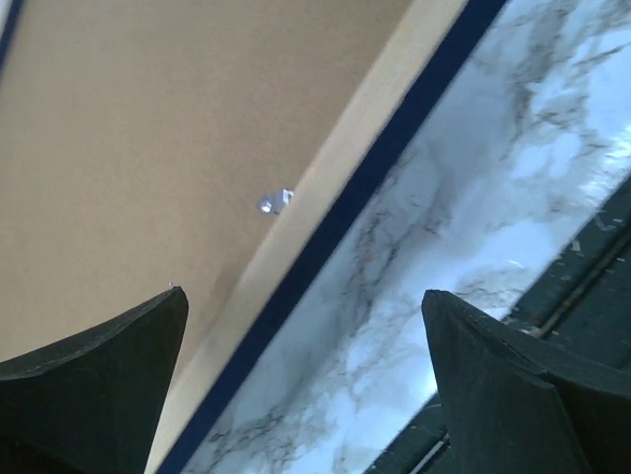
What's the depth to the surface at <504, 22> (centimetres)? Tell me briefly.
The range from the camera to the surface at <504, 22> is 24.8 centimetres.
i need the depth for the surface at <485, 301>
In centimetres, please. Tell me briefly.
The depth of the surface at <485, 301> is 26.3 centimetres.
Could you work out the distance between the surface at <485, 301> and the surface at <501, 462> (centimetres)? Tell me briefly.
The Euclidean distance from the surface at <485, 301> to the surface at <501, 462> measures 19.0 centimetres.
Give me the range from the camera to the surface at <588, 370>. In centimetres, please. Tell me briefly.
In this image, the depth of the surface at <588, 370> is roughly 7.7 centimetres.
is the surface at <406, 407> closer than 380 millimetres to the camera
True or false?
True.
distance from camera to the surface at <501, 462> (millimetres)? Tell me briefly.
Looking through the camera, the surface at <501, 462> is about 86 millimetres away.
